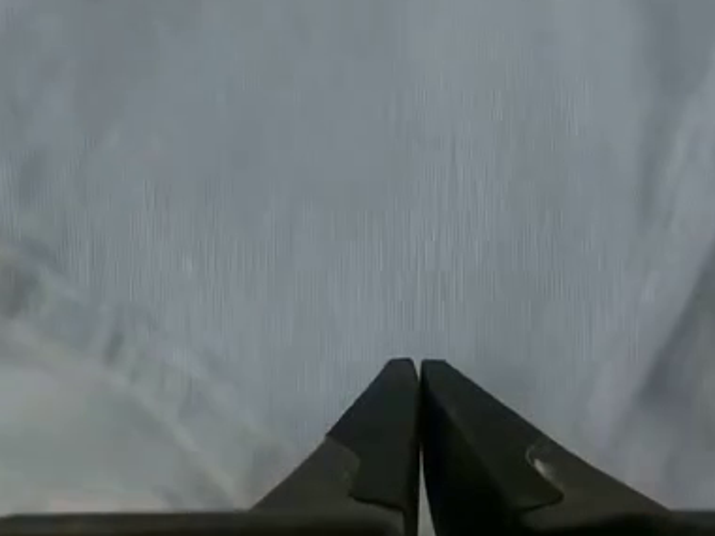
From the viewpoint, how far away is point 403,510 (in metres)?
0.060

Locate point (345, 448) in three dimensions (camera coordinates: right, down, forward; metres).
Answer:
(-0.001, 0.021, 0.071)

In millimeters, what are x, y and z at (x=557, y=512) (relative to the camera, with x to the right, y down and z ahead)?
(19, 23, 56)

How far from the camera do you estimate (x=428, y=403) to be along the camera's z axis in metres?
0.090

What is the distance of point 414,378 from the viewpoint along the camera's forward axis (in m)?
0.096

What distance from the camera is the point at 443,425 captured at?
8.3cm

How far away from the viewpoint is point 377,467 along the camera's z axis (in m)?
0.067

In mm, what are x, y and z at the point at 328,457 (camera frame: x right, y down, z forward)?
(-3, 22, 69)

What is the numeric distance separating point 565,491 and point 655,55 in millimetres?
145

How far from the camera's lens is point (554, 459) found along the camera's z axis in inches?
2.67

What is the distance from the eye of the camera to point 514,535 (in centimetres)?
5.7

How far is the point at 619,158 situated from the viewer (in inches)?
6.43

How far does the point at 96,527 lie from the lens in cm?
3.5
